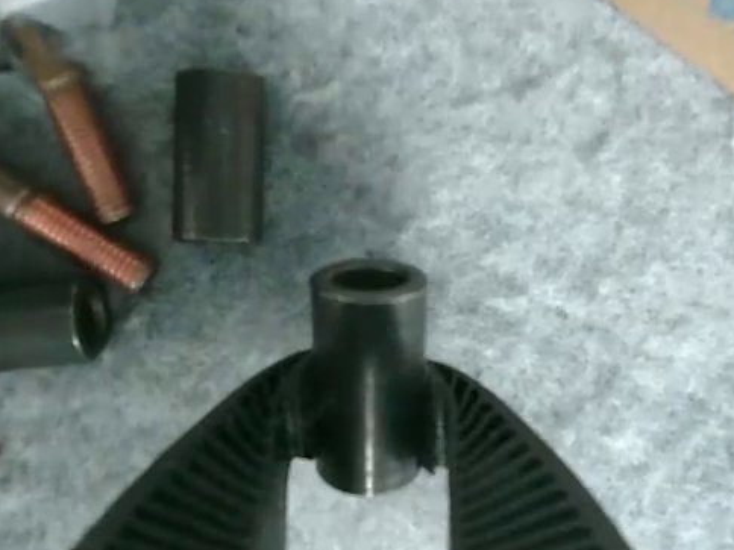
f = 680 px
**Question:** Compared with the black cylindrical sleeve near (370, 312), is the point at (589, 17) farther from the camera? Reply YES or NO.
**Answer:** YES.

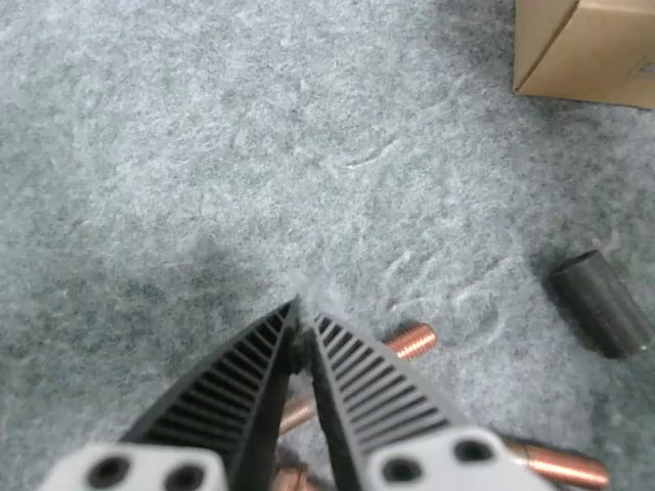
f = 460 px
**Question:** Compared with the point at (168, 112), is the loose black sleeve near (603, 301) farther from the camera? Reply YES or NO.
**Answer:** NO.

